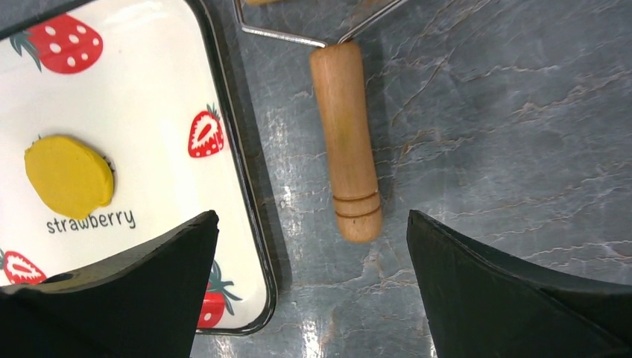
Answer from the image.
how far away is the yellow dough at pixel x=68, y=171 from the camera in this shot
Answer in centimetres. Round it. 27 centimetres
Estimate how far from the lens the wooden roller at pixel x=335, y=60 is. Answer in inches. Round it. 7 inches
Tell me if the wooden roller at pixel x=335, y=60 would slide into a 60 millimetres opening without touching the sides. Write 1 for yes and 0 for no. 1
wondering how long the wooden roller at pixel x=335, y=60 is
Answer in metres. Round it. 0.11 metres
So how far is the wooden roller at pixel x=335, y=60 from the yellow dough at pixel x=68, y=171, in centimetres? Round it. 25 centimetres
